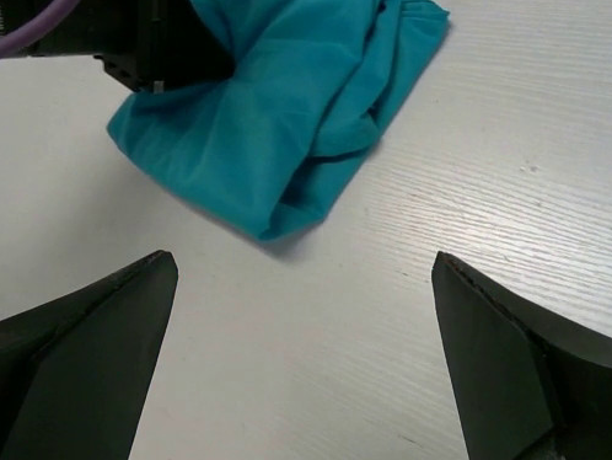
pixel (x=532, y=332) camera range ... 8.6 cm
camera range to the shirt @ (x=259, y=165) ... 32.3 cm
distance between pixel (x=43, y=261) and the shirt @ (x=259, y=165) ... 25.9 cm
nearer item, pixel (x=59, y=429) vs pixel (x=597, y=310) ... pixel (x=59, y=429)
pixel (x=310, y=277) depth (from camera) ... 33.3 cm
